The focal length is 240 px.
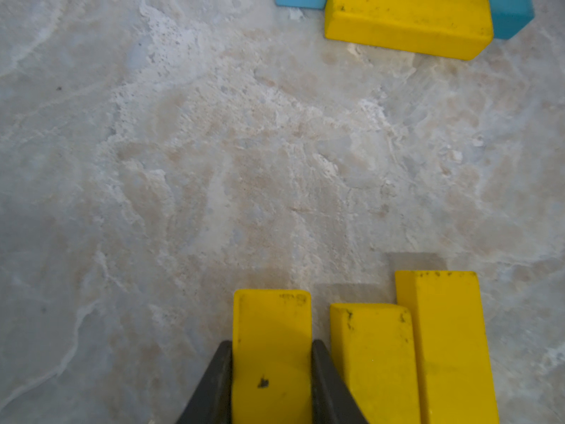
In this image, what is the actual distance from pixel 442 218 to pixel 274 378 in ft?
0.353

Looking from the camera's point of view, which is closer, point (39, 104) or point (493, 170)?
point (39, 104)

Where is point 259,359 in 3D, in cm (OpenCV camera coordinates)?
(-0.9, 5.0, 8.5)

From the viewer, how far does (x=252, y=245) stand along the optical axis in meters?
0.108

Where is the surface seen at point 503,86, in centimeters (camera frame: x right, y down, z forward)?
(13.2, -7.1, 15.0)

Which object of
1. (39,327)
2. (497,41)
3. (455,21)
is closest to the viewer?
(39,327)

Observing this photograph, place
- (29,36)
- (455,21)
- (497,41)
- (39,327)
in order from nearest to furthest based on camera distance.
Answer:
(39,327)
(29,36)
(455,21)
(497,41)

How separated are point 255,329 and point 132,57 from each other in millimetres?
135

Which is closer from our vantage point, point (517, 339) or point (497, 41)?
point (517, 339)

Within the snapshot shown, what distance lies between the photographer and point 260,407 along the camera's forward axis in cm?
8.2

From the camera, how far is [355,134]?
12.8 cm

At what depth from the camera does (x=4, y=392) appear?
0.083 meters

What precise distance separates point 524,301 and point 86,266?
205mm

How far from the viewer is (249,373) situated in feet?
0.276

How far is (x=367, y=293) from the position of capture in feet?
0.366

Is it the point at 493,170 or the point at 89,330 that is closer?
the point at 89,330

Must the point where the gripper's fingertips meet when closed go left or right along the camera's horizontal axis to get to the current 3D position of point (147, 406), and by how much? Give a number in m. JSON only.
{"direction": "left", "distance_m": 0.049}

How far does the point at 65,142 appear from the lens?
0.105 m

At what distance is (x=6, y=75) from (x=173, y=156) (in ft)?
0.280

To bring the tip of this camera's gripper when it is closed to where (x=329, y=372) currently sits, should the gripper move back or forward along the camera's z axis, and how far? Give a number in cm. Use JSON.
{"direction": "back", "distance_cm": 1.9}

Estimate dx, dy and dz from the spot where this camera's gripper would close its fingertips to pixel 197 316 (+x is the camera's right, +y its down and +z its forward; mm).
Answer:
(-32, -11, 4)

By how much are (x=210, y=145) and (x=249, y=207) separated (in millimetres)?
35

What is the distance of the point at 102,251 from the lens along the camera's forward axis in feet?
0.322

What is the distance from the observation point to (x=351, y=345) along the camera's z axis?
0.299 feet

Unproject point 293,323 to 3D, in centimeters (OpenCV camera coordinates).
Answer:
(0.4, 3.9, 8.9)

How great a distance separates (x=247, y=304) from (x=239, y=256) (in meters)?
0.023

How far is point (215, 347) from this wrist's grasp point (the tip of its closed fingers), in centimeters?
2.4
